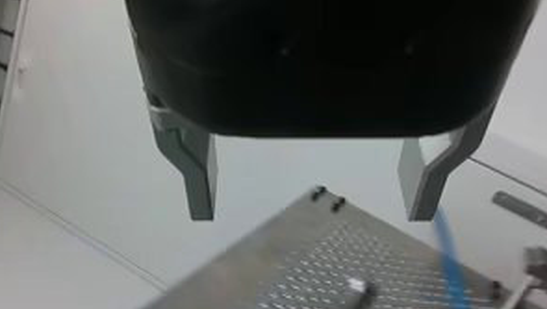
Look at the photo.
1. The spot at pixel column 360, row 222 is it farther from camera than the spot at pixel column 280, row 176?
nope
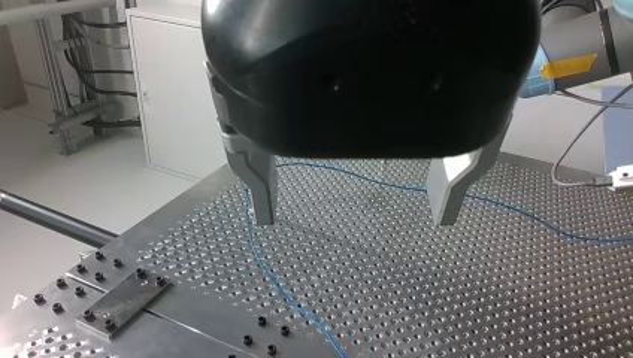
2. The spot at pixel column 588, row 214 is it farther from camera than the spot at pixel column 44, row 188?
nope
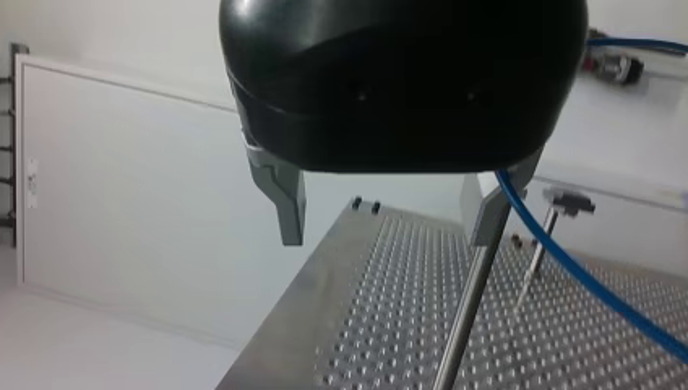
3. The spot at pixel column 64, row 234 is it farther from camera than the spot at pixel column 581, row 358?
yep
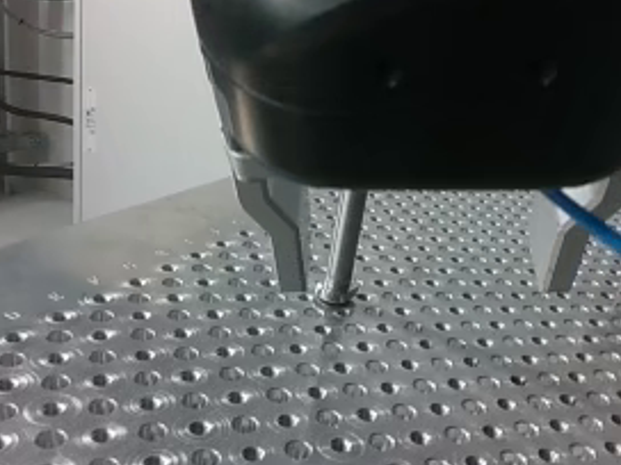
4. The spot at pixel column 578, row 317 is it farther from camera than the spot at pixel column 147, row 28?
nope
